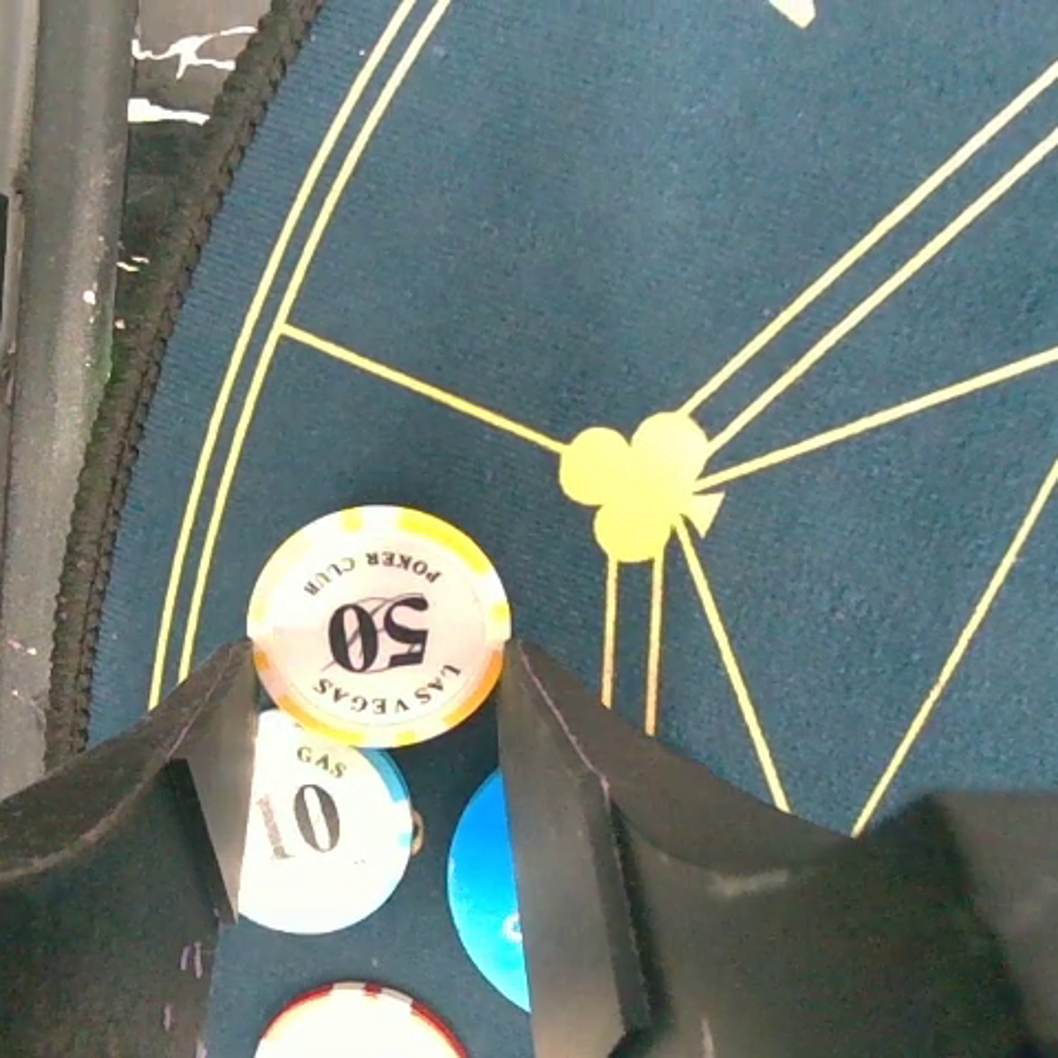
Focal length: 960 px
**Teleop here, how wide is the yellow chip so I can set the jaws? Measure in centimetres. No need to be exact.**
4 cm

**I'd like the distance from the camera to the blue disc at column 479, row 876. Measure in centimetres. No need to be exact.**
16 cm

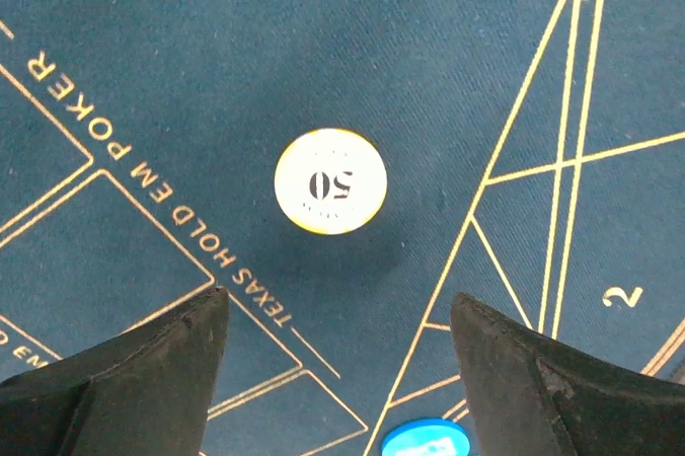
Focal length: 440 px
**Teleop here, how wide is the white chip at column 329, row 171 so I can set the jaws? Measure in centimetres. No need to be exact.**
4 cm

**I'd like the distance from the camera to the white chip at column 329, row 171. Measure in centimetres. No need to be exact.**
16 cm

